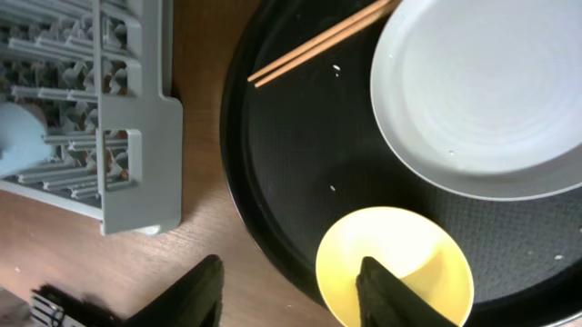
[INFO] fingertip-to-yellow bowl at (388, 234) lateral offset: right by 91 mm
[INFO] the yellow bowl approach depth from the gripper tips: 148 mm
